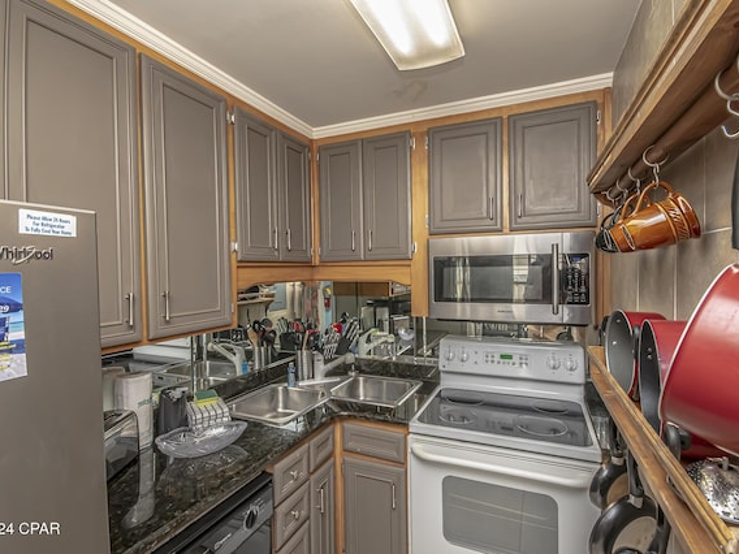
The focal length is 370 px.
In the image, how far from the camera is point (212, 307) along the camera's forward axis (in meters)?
1.62

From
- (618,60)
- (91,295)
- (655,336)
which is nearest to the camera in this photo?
(655,336)

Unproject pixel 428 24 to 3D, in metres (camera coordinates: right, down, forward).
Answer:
(0.19, -0.82, 1.19)

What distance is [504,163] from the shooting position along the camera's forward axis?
1.85 metres

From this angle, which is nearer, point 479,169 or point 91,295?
point 91,295

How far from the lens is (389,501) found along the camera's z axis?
5.61ft

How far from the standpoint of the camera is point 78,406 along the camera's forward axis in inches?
28.9

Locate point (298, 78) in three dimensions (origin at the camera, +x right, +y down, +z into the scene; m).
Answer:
(-0.33, -0.92, 1.73)

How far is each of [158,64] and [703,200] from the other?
68.5 inches

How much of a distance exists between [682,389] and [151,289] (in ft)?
4.87

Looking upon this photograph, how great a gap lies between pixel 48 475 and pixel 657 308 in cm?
142

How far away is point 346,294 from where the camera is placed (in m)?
2.56

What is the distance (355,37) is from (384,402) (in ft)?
5.28

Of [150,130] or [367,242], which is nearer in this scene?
[150,130]

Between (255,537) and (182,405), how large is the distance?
605mm

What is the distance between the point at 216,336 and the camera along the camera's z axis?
6.36 ft

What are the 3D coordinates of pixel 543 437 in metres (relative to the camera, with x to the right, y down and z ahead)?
(0.71, 0.65, 1.48)

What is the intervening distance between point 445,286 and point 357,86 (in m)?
1.09

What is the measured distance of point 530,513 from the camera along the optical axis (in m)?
1.46

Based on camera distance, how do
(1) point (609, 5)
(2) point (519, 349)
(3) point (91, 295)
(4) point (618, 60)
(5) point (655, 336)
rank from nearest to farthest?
(5) point (655, 336), (3) point (91, 295), (1) point (609, 5), (4) point (618, 60), (2) point (519, 349)

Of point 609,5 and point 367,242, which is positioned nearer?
point 609,5

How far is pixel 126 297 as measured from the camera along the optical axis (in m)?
1.27

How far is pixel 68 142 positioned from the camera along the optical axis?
1.14m
